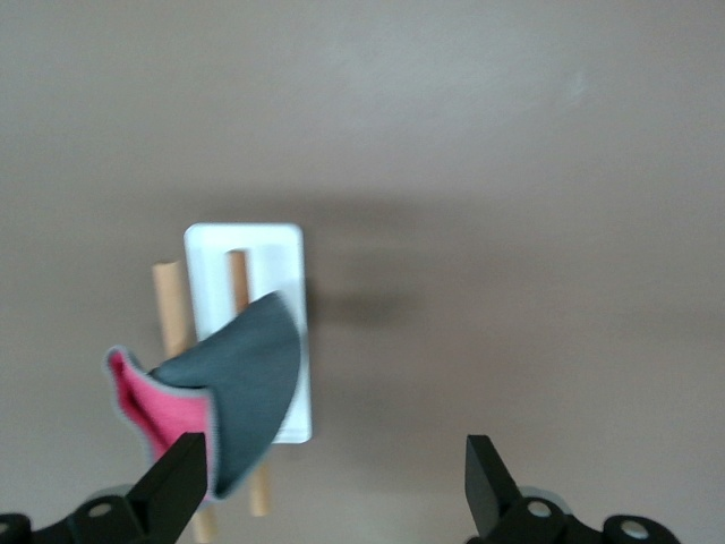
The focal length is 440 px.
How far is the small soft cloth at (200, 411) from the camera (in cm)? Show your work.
Real size ≈ 12.1 cm
Edges: (141, 432), (297, 379)
Size in pixels = √((297 - 141)² + (432 - 379)²) = 165 px
Distance = focal length × real size / size in pixels = 440 × 12.1 / 165 = 32.3 cm
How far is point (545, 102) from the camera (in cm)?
37.3
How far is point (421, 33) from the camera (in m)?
0.357
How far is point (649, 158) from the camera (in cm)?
38.7
